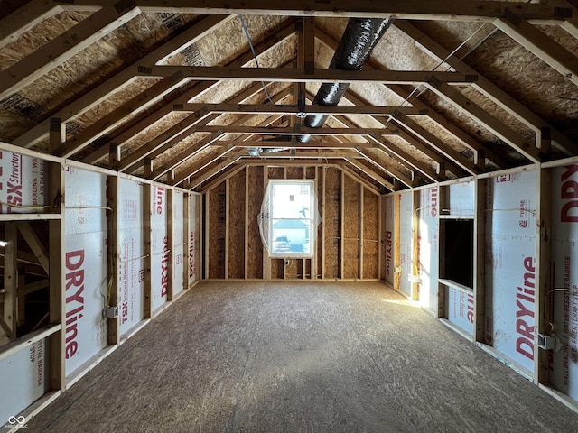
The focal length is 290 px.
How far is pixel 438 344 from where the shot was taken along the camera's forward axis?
3.54 m

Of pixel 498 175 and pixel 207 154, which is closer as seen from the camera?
pixel 498 175

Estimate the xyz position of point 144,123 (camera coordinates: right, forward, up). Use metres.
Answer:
(-1.57, 3.16, 1.02)

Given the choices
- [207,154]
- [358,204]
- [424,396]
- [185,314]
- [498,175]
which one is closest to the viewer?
[424,396]

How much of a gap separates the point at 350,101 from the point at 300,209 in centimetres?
333

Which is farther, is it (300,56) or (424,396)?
(300,56)

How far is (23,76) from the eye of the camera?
1.81 m

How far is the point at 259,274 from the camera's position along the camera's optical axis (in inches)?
277

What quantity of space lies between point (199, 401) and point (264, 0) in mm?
2974

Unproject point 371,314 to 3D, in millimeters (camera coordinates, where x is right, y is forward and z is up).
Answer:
(1305, 4574, -1547)

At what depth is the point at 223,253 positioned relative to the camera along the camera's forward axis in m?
7.05

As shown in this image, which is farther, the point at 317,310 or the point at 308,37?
the point at 317,310

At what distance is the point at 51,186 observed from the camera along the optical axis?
250 cm

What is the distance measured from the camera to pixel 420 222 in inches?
205

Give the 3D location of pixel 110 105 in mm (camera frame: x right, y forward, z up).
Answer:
(-1718, 2791, 1066)

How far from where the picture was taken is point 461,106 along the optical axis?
9.05 feet

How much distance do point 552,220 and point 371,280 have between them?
4.66 meters

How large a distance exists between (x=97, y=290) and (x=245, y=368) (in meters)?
1.82

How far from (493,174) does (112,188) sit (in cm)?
444

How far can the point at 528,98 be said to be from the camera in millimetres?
2564

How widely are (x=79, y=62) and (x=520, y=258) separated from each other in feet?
14.5

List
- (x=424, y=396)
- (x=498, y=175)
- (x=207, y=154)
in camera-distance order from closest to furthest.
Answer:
1. (x=424, y=396)
2. (x=498, y=175)
3. (x=207, y=154)

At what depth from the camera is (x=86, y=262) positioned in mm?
2980
